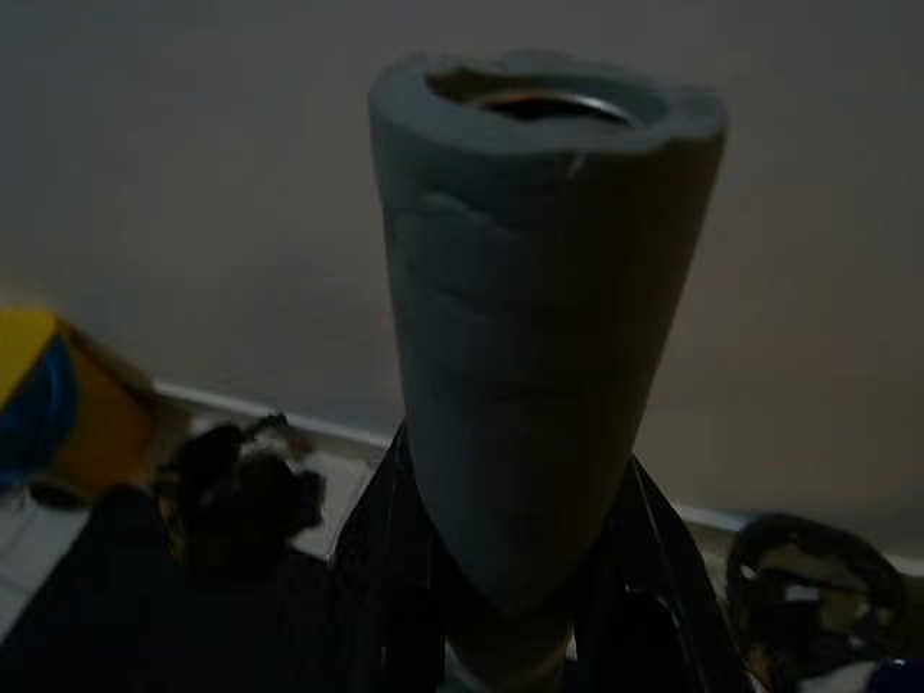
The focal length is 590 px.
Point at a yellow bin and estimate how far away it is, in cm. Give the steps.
Pixel: (97, 458)
Edges: (77, 329), (77, 493)
Apparent span = 493 − 329 = 164 px
Real span ≈ 23.7 cm
Depth = focal length × real span / apparent span = 590 × 23.7 / 164 = 85.3 cm
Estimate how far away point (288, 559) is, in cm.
77.5
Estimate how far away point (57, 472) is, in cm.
80.4
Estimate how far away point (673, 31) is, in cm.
26.2
